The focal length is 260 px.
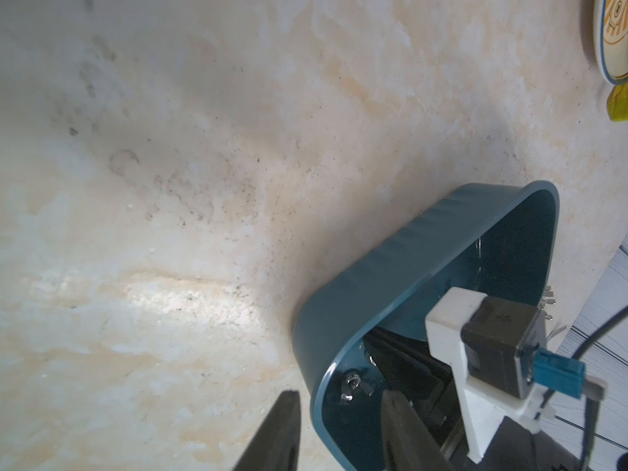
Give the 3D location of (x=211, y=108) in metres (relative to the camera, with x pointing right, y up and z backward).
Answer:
(-0.049, 0.057, -0.134)

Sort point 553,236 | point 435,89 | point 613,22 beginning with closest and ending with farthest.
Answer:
point 435,89
point 553,236
point 613,22

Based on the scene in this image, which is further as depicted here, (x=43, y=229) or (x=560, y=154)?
(x=560, y=154)

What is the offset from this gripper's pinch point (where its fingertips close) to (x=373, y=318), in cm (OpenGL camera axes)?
(2.6, 1.2, -4.6)

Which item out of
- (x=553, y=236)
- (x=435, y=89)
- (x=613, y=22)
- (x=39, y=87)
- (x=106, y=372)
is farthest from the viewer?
(x=613, y=22)

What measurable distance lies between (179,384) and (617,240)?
852 millimetres

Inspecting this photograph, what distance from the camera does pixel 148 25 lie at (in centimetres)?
11.6

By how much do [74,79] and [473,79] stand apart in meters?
0.244

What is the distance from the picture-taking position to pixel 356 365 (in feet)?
0.788

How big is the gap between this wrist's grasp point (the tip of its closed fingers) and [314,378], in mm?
52

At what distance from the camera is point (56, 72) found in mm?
109

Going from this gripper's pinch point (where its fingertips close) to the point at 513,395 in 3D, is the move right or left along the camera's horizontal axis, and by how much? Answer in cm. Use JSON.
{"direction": "right", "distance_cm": 8.3}

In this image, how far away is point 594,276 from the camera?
53.9 centimetres

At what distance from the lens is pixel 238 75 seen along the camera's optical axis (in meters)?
0.135

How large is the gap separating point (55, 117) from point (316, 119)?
11.4 cm

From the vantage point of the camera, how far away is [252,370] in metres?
0.195

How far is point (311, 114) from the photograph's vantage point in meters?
0.156

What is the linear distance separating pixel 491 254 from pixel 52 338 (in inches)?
13.55

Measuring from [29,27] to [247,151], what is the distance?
82mm

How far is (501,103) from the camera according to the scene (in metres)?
0.226

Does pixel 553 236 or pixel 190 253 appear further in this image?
pixel 553 236

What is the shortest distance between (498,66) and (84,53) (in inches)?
10.51

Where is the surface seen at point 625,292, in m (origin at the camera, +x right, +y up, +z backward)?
(0.720, -0.122, -0.553)

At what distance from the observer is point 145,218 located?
0.136 m

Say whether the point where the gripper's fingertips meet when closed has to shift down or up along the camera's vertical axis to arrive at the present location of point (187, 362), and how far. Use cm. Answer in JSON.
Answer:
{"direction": "down", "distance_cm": 2.1}

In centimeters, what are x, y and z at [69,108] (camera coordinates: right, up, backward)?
(-9.6, 4.7, -11.4)

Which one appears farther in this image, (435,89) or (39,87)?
(435,89)
